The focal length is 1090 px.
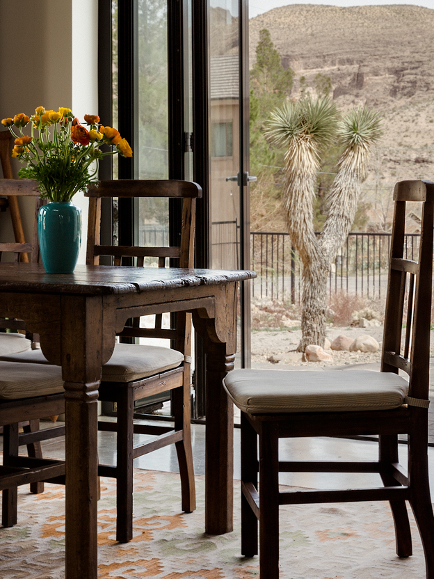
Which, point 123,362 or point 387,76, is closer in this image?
point 123,362

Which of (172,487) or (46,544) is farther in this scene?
(172,487)

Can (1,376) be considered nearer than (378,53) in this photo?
Yes

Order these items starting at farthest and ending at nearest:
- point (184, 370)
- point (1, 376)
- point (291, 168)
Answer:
point (291, 168), point (184, 370), point (1, 376)

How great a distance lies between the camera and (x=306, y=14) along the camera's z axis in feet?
52.7

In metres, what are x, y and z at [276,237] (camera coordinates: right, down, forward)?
(0.77, -0.67, 13.98)

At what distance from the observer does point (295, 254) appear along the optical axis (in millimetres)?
13494

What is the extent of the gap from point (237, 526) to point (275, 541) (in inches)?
27.5

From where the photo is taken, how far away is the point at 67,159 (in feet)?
9.83

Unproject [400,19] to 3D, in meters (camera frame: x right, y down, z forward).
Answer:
(2.73, -4.02, 16.07)

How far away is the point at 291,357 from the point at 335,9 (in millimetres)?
7197

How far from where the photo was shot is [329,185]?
14705 mm

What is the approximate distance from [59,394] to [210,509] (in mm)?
585

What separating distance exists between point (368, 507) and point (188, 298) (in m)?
0.98

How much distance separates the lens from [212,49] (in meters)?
4.82

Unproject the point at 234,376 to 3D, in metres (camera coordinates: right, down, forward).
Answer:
(0.05, 0.23, 2.87)

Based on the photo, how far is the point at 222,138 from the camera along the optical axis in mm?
4859

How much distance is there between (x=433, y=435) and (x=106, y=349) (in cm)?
309

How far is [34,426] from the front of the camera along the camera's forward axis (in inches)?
141

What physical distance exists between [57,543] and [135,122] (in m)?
2.37

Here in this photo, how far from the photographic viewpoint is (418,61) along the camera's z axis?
16342 mm

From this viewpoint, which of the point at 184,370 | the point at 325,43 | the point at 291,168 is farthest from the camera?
the point at 325,43

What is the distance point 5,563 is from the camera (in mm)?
2877
